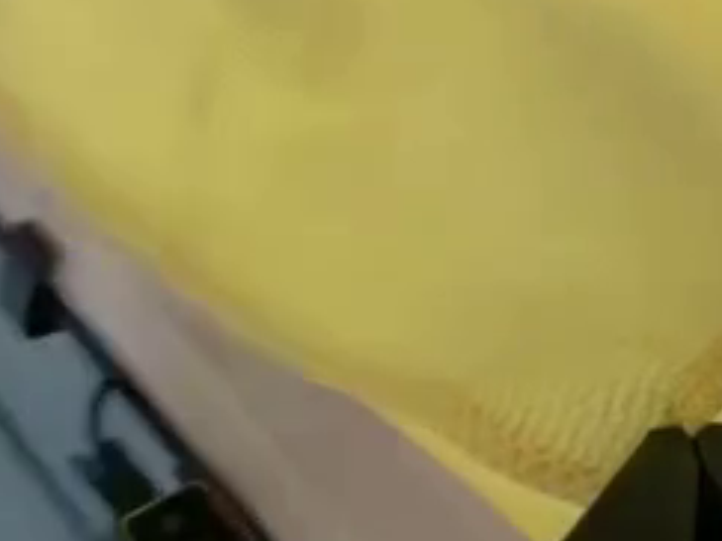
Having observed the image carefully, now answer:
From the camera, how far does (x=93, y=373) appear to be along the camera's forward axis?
1.638ft

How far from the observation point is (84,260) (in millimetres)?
477

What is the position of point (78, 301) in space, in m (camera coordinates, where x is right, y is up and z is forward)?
(-0.126, -0.015, 0.489)

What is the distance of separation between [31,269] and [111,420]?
79mm

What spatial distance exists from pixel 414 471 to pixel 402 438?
13 mm

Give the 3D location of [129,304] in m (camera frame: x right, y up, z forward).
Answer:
(-0.099, -0.016, 0.464)

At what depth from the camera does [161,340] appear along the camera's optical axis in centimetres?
45.4

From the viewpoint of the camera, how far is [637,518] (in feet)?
0.250

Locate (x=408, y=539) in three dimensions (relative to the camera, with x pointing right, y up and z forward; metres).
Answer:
(0.019, -0.106, 0.382)

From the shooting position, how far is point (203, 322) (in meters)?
0.432

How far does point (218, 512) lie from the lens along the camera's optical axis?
0.437 meters

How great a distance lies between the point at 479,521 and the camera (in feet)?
1.160

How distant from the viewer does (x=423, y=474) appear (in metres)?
0.368

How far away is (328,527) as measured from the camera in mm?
413
